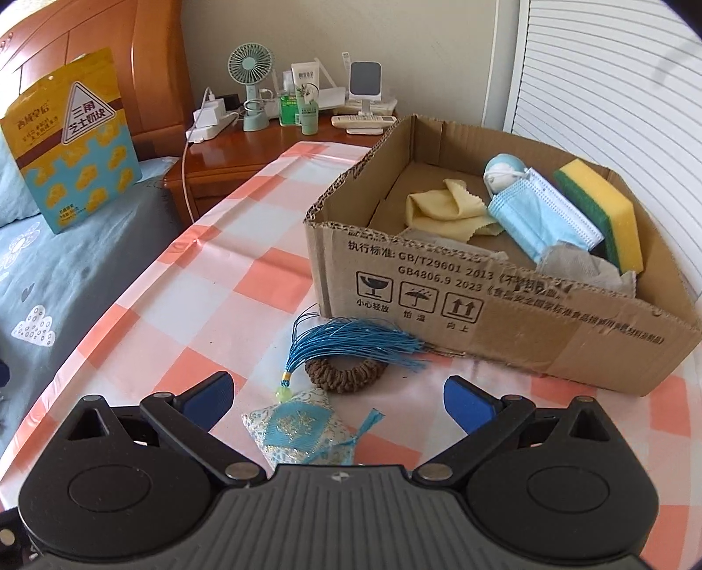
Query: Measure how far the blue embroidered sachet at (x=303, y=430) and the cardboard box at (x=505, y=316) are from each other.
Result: roughly 11.7 centimeters
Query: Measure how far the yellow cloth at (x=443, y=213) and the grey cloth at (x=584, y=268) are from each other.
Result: roughly 11.6 centimeters
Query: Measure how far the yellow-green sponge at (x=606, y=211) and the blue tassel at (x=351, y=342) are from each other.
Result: roughly 20.2 centimeters
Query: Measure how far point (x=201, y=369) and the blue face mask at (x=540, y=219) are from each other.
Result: roughly 26.9 centimeters
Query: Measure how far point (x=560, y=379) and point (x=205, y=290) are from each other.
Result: roughly 26.7 centimeters
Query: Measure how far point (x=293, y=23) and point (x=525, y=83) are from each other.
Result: roughly 62.2 centimeters
